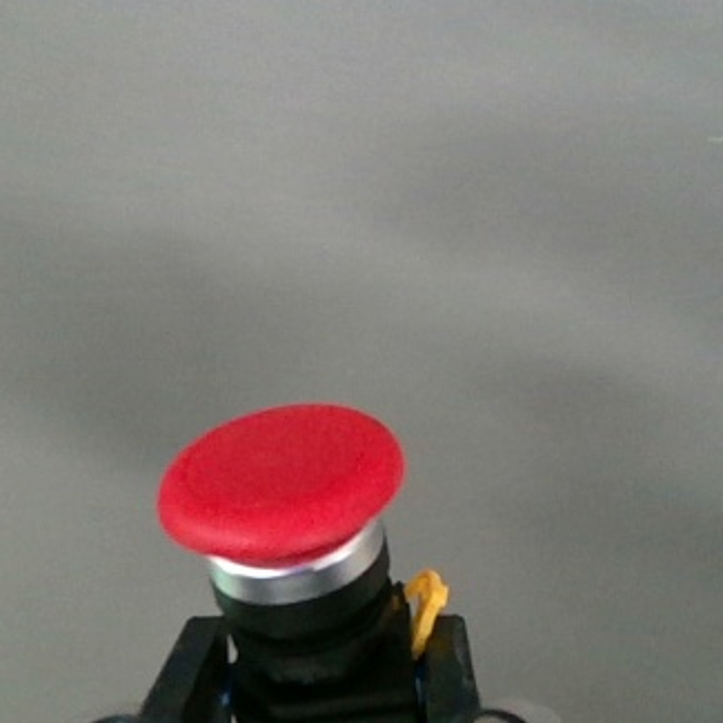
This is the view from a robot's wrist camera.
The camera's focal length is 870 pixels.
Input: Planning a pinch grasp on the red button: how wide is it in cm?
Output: roughly 3.7 cm
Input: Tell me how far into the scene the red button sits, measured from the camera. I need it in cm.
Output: roughly 13.2 cm
